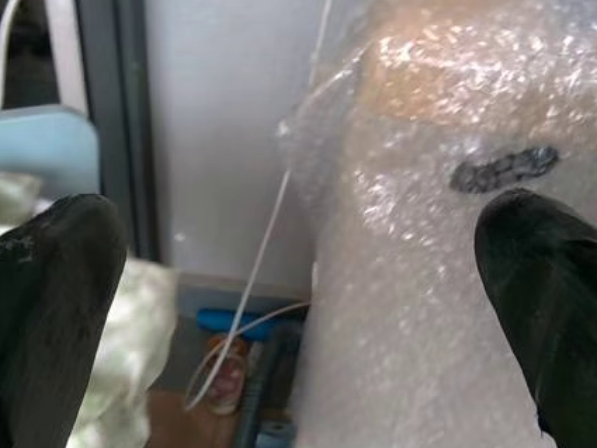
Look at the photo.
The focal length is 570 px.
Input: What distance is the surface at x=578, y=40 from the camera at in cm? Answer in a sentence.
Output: Measured from the camera, the surface at x=578, y=40 is 26.3 centimetres away.
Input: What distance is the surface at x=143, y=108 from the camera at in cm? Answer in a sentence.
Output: Measured from the camera, the surface at x=143, y=108 is 85.2 centimetres away.
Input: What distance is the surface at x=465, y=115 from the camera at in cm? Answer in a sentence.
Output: Measured from the camera, the surface at x=465, y=115 is 27.8 centimetres away.
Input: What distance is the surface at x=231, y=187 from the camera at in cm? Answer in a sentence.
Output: Measured from the camera, the surface at x=231, y=187 is 94.1 centimetres away.
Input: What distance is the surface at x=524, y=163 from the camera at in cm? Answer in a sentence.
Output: Measured from the camera, the surface at x=524, y=163 is 28.2 centimetres away.
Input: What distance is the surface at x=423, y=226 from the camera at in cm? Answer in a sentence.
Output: Measured from the camera, the surface at x=423, y=226 is 30.5 centimetres away.
